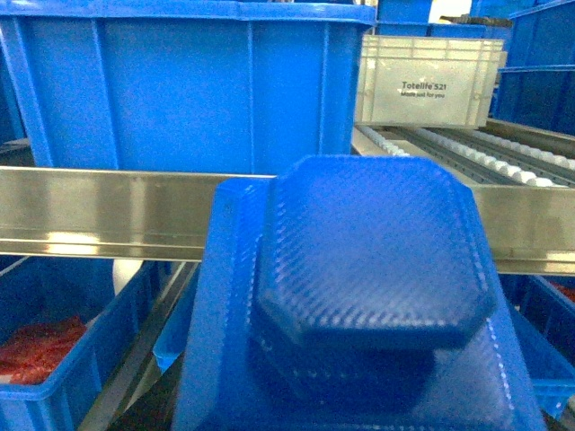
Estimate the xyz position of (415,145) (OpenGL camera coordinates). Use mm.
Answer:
(293, 193, -892)

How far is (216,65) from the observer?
1.066 ft

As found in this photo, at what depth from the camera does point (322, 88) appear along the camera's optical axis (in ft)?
1.085

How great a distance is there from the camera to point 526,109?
108.6 centimetres

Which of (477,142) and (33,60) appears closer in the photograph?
(33,60)

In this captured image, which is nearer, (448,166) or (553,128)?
(448,166)

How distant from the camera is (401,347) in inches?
2.25

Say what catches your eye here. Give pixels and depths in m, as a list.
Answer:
- crate (67, 387): 0.649 m

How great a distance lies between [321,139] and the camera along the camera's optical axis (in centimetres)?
34.8

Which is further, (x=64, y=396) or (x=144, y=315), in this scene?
(x=144, y=315)

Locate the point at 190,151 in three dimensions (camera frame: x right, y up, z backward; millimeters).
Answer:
(-103, 72, -357)

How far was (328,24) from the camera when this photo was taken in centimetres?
30.9

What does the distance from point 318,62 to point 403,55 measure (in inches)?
28.98

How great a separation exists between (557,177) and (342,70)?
1.817 feet

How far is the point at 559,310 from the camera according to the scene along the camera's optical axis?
3.054ft

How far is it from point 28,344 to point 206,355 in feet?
3.422

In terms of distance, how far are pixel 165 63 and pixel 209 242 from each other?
1.009 ft

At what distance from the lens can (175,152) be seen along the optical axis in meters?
0.357
